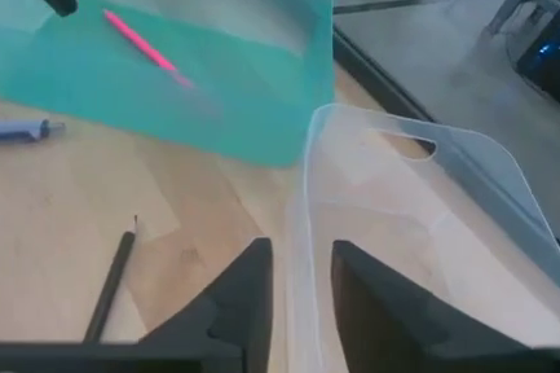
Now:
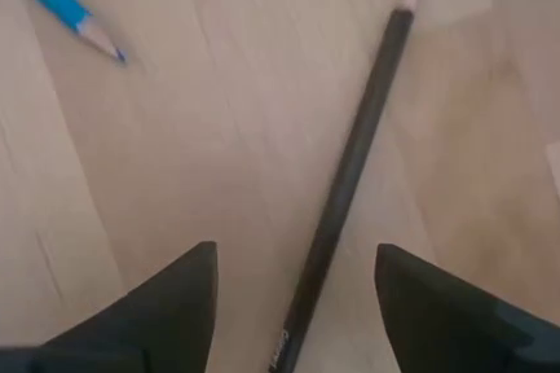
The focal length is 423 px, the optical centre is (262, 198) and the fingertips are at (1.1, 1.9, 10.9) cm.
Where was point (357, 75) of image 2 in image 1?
[106, 266]
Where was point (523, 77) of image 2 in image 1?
[201, 257]
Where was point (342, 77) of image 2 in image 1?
[100, 268]
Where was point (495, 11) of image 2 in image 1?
[183, 228]
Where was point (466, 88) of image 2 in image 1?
[169, 266]
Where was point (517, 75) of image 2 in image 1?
[199, 258]
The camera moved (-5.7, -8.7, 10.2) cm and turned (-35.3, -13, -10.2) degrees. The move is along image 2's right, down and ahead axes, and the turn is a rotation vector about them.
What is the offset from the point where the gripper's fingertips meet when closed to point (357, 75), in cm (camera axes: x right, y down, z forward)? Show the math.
Same point in image 1: (106, 266)
Lens distortion: small
Without the rotation = (106, 266) rotated by (35.3, 13, 10.2) degrees = (214, -29)
Disparity in x = 214 - 357 = -143 px
Pixels from centre = 214 - 262 = -48 px
Depth = (focal length × move right - pixels from centre × move ahead) / disparity = (423 × (-5.7) - (-48) × 10.2) / (-143) = (-2411.1 - (-489.6)) / (-143) = -1921.5 / (-143) = 13.4 cm
Right of the camera = (x - centre x) × depth / focal length = (357 - 262) × 13.4 / 423 = 3.0 cm
Down from the camera = (y - centre y) × depth / focal length = (75 - 198) × 13.4 / 423 = -3.9 cm
Offset = (right, down, depth) - fingertips = (3.0, -3.9, 13.4) - (1.1, 1.9, 10.9) = (1.9, -5.8, 2.5) cm
If I closed now, would that point be between the fingertips? no
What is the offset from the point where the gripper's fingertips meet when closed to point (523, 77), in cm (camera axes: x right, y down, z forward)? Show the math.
Same point in image 1: (201, 257)
Lens distortion: small
Without the rotation = (201, 257) rotated by (35.3, 13, 10.2) degrees = (314, -24)
Disparity in x = 314 - 523 = -209 px
Pixels from centre = 314 - 262 = 52 px
Depth = (focal length × move right - pixels from centre × move ahead) / disparity = (423 × (-5.7) - 52 × 10.2) / (-209) = (-2411.1 - 530.4) / (-209) = -2941.5 / (-209) = 14.1 cm
Right of the camera = (x - centre x) × depth / focal length = (523 - 262) × 14.1 / 423 = 8.7 cm
Down from the camera = (y - centre y) × depth / focal length = (77 - 198) × 14.1 / 423 = -4.0 cm
Offset = (right, down, depth) - fingertips = (8.7, -4.0, 14.1) - (1.1, 1.9, 10.9) = (7.6, -5.9, 3.2) cm
If I closed now, would that point be between the fingertips? no
